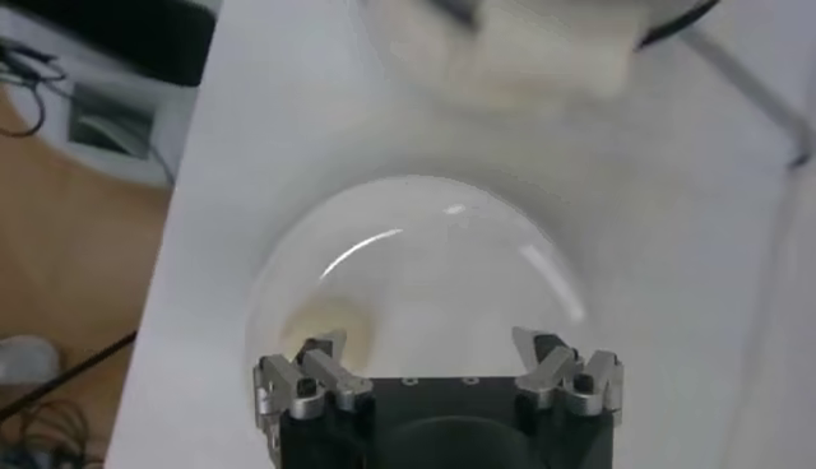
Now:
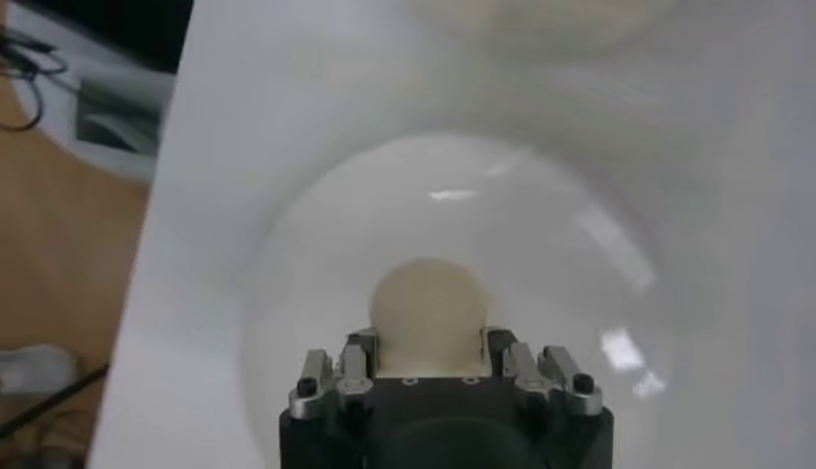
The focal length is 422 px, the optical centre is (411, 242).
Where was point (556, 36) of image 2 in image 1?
[511, 98]
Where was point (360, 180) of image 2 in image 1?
[348, 213]
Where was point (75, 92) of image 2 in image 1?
[69, 97]
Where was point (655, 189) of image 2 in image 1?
[587, 224]
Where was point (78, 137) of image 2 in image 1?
[70, 138]
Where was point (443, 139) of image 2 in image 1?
[416, 181]
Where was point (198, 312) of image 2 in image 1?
[209, 318]
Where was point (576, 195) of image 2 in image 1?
[523, 229]
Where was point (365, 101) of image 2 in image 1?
[353, 145]
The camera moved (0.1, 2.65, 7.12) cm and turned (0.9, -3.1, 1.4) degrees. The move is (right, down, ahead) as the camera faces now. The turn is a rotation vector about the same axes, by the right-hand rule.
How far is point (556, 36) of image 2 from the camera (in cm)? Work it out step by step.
Same point in image 1: (511, 98)
Lens distortion: small
Without the rotation = (511, 98) rotated by (-0.9, 3.1, -1.4) degrees = (531, 101)
Disparity in y = 101 − 36 = 65 px
Pixels from centre = 101 − 242 = -141 px
Depth = (focal length × move down − pixels from centre × move ahead) ÷ disparity = (422 × 2.65 − (-141) × 7.12) ÷ 65 = (1118.3 − (-1003.92)) ÷ 65 = 2122.22 ÷ 65 = 32.6 cm
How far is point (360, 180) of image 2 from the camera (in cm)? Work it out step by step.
Same point in image 1: (348, 213)
Lens distortion: small
Without the rotation = (348, 213) rotated by (-0.9, 3.1, -1.4) degrees = (371, 221)
Disparity in y = 221 − 180 = 41 px
Pixels from centre = 221 − 242 = -21 px
Depth = (focal length × move down − pixels from centre × move ahead) ÷ disparity = (422 × 2.65 − (-21) × 7.12) ÷ 41 = (1118.3 − (-149.52)) ÷ 41 = 1267.82 ÷ 41 = 30.9 cm
